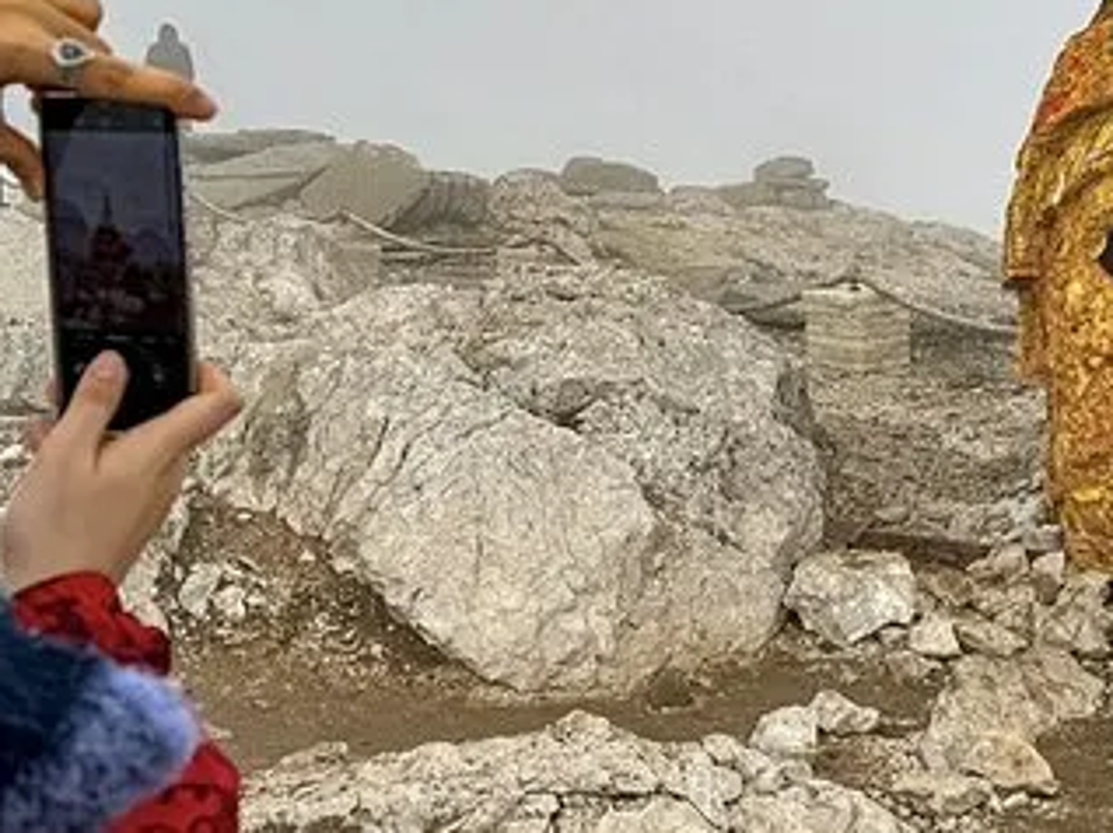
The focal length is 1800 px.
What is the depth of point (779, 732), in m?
4.191
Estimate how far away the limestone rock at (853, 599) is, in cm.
502.3
